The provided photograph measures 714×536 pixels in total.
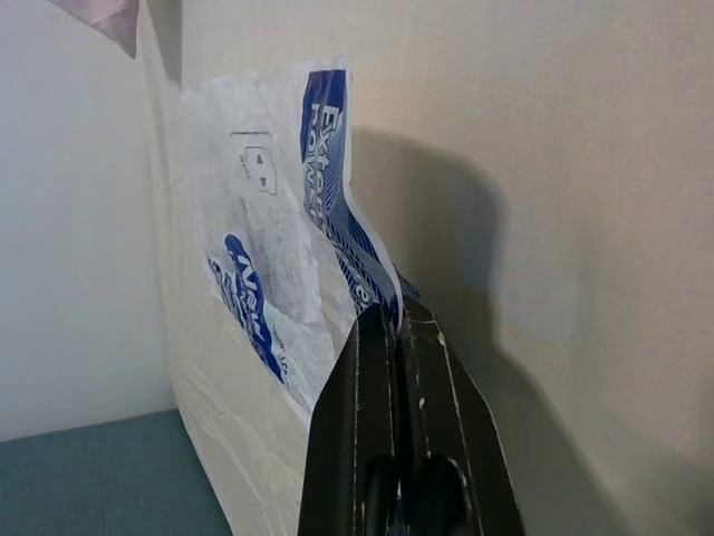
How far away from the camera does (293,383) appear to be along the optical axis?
17.4 cm

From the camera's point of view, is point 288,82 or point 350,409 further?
point 288,82

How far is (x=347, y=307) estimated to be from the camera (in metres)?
0.12

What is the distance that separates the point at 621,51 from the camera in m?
0.07

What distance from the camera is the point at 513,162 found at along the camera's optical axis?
0.09m

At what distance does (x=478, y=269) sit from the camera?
102 mm

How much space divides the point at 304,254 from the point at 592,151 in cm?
8.3

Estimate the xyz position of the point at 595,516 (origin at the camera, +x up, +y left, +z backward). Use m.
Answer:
(-0.044, -0.042, -0.081)

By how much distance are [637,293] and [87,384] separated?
3.025 feet

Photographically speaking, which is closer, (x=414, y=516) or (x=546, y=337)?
(x=414, y=516)

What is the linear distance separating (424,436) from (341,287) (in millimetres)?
52

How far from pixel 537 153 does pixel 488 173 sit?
0.01 metres

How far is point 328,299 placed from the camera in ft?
0.42

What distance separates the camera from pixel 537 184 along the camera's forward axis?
3.37 inches

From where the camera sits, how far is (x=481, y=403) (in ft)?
0.23

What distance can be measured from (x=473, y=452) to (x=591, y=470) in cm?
3.3

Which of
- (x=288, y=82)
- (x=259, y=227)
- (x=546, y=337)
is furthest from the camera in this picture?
(x=259, y=227)

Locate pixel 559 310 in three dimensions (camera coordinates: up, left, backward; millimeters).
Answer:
(-8, -37, -84)

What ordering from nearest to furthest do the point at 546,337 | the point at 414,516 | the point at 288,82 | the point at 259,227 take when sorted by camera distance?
the point at 414,516 → the point at 546,337 → the point at 288,82 → the point at 259,227

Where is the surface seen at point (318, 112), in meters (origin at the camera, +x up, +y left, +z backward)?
(0.035, 0.009, -0.100)

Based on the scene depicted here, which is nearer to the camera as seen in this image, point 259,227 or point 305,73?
point 305,73

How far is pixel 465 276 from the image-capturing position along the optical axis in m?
0.11

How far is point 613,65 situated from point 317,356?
114 mm
